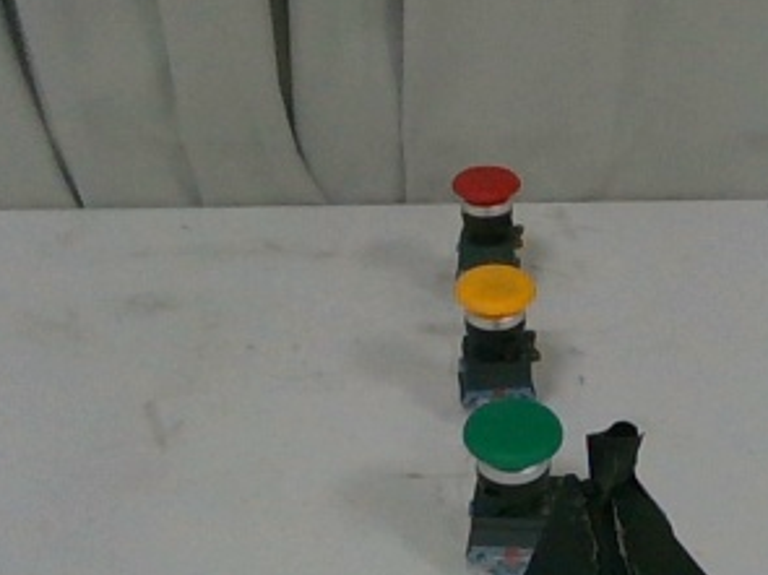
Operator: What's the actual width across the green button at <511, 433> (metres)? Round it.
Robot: 0.04 metres
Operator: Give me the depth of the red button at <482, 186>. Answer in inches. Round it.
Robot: 23 inches
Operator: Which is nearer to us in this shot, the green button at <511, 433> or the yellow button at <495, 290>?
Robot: The green button
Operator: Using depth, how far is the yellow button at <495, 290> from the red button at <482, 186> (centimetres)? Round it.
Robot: 11 centimetres
